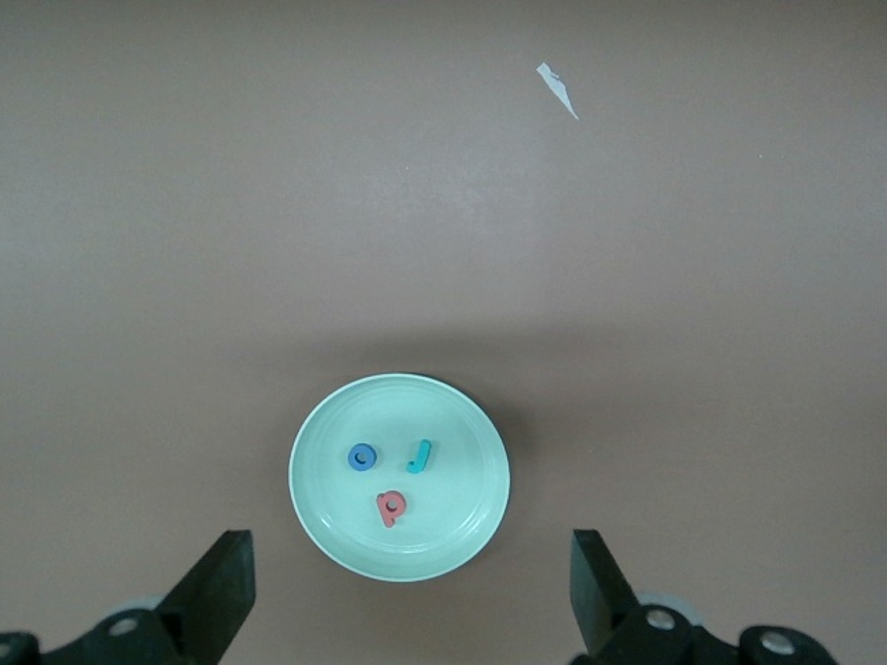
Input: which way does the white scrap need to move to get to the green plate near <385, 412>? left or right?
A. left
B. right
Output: A.
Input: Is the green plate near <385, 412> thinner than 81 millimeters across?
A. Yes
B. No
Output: B.
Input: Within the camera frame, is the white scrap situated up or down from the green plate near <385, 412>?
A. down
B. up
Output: B.
